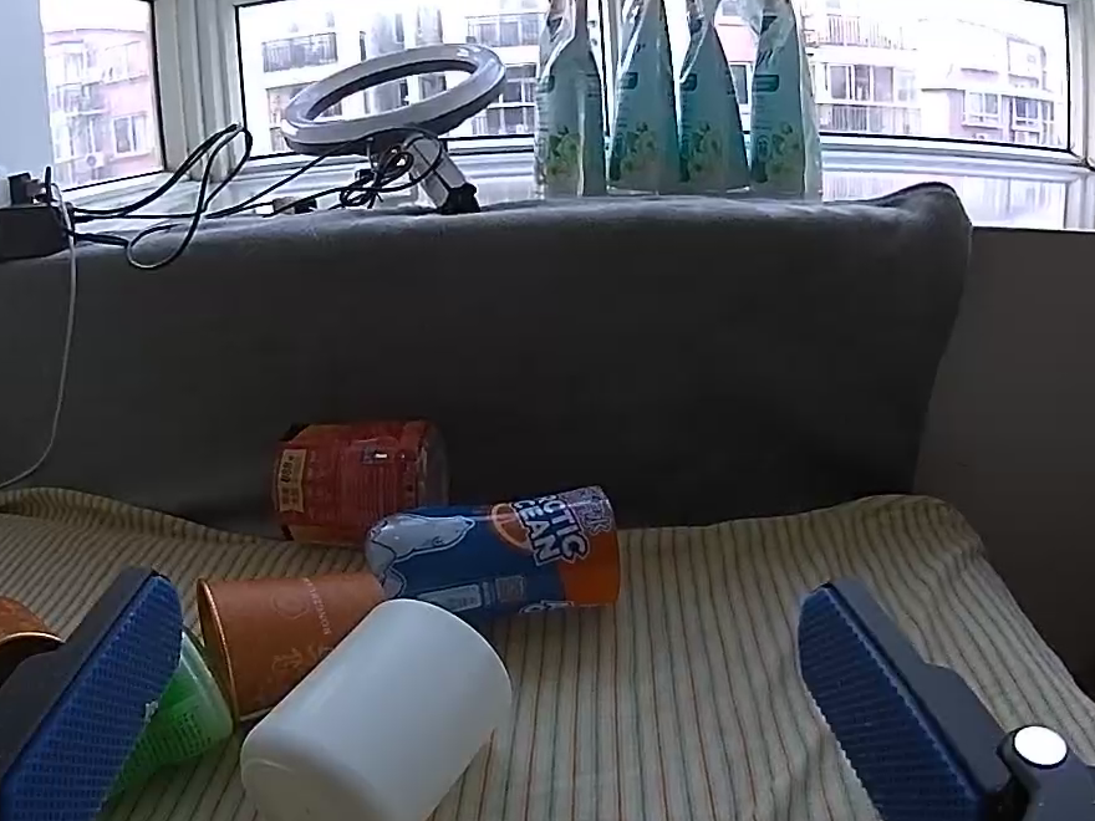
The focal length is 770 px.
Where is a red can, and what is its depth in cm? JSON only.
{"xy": [337, 479], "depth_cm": 45.3}
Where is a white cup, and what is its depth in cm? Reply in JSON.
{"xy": [378, 732], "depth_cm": 24.6}
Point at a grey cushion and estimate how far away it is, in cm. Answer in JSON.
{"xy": [711, 361], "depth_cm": 48.6}
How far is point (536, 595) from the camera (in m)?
0.37
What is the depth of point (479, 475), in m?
0.52
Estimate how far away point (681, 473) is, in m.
0.51
